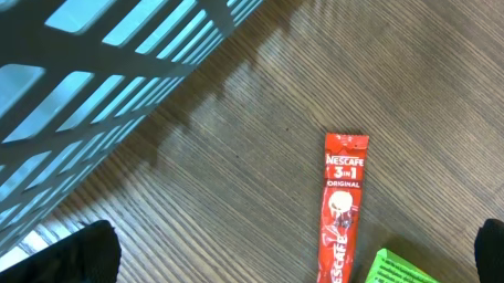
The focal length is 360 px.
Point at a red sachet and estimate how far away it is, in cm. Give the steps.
Pixel: (346, 146)
Edges: (320, 221), (358, 226)
Size in the image = √((358 − 320)² + (226 − 221)²) = 38 px
Physical size ≈ 3.0 cm
Depth = focal length × physical size ÷ size in the image = 360 × 3.0 ÷ 38 = 28.4 cm
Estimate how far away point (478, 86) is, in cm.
29.7
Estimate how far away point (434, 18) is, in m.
0.295
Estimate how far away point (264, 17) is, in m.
0.289
